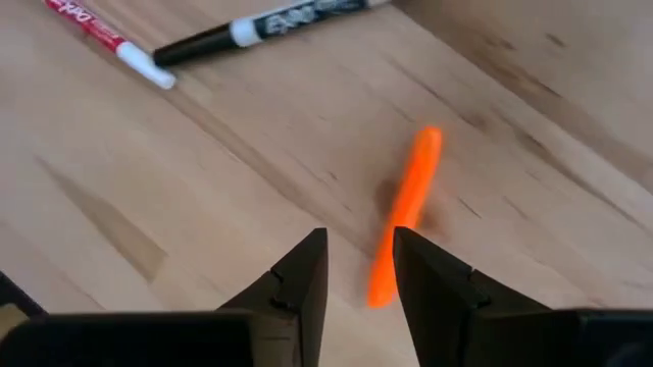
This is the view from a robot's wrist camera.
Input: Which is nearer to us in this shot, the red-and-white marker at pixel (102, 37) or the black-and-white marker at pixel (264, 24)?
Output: black-and-white marker
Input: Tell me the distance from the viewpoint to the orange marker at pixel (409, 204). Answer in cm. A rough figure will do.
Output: 14
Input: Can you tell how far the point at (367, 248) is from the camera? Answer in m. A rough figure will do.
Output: 0.16
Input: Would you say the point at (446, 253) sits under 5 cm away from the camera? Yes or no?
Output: No.
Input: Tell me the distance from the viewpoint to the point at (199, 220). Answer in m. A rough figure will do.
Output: 0.19
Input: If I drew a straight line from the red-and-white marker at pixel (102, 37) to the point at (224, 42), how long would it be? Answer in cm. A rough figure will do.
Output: 7
